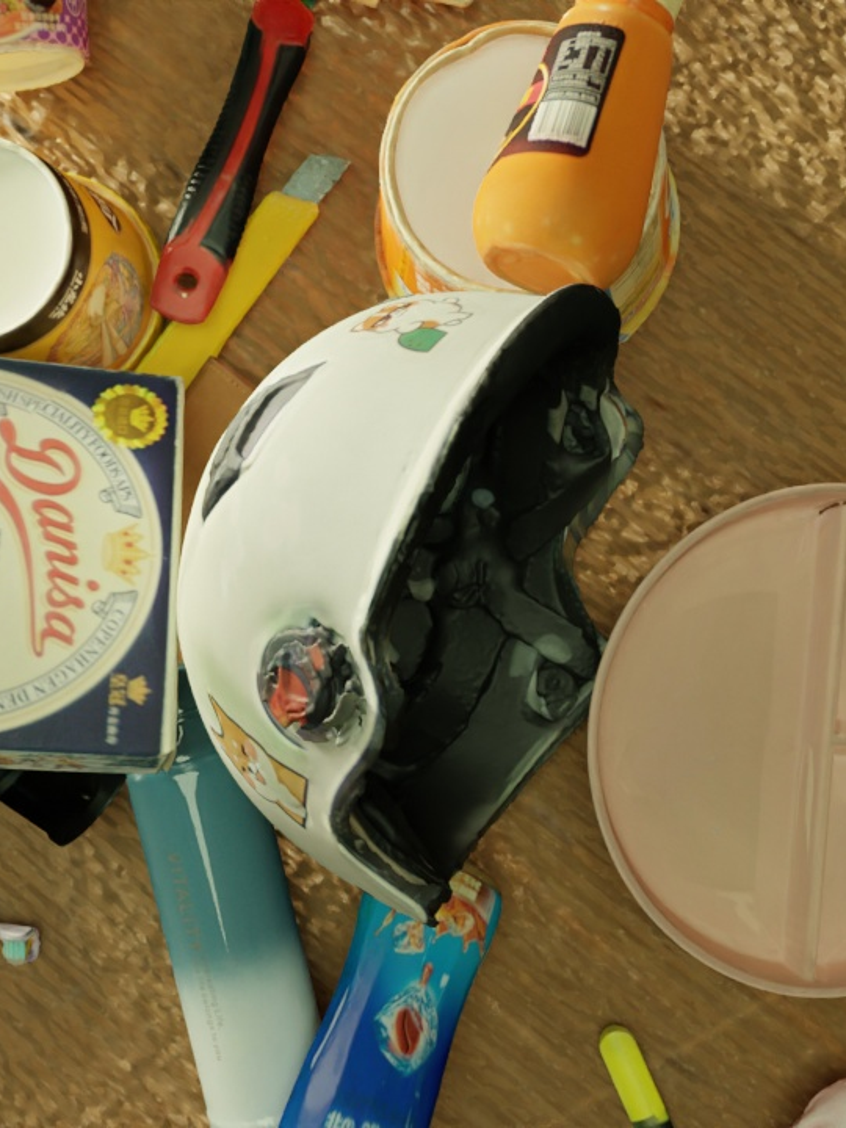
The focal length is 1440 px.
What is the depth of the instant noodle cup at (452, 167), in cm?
65.5
